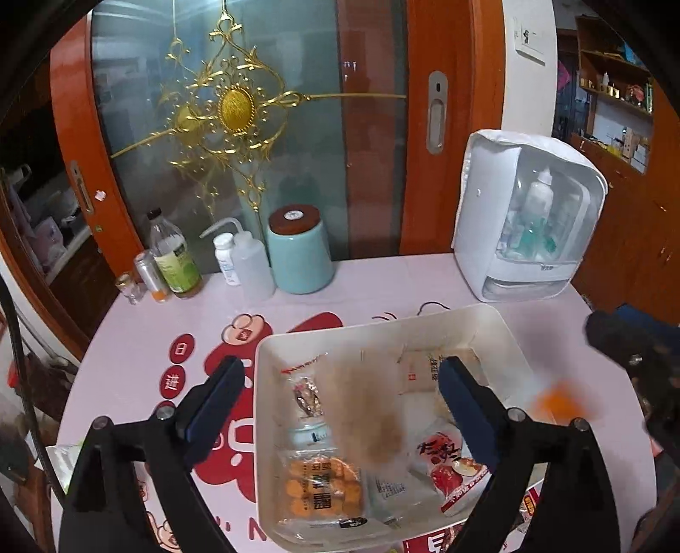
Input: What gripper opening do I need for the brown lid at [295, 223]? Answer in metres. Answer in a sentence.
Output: Edge to edge, the brown lid at [295, 223] spans 0.087 metres.
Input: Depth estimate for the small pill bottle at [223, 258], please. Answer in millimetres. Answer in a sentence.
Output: The small pill bottle at [223, 258] is at a depth of 453 millimetres.
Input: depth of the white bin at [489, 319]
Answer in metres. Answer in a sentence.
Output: The estimated depth of the white bin at [489, 319] from the camera is 0.315 metres.
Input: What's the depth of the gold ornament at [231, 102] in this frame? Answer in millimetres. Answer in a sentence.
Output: The camera sees the gold ornament at [231, 102] at a depth of 333 millimetres.
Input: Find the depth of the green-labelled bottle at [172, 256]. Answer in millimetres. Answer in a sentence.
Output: In camera coordinates, the green-labelled bottle at [172, 256] has a depth of 411 millimetres.
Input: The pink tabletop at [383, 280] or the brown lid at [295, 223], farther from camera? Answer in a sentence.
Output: Of the pink tabletop at [383, 280] and the brown lid at [295, 223], the one farther from the camera is the pink tabletop.
